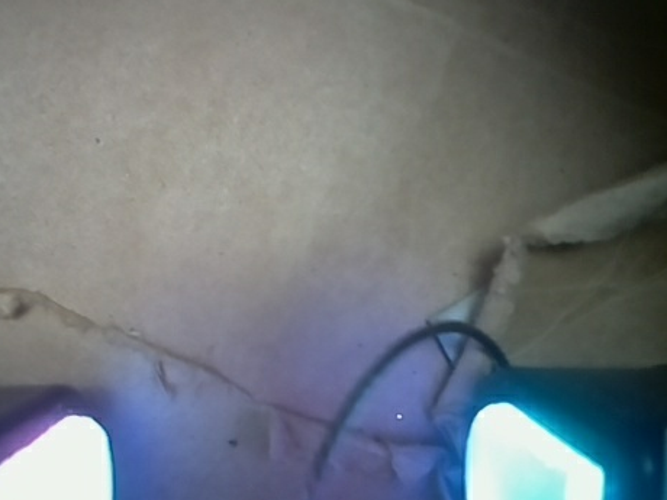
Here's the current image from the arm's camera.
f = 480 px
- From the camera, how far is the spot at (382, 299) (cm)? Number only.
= 7
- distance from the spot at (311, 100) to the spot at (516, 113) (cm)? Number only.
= 3
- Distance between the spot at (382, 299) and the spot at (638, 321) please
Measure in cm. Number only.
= 4
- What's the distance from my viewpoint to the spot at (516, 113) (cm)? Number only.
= 7
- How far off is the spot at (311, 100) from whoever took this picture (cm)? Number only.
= 7
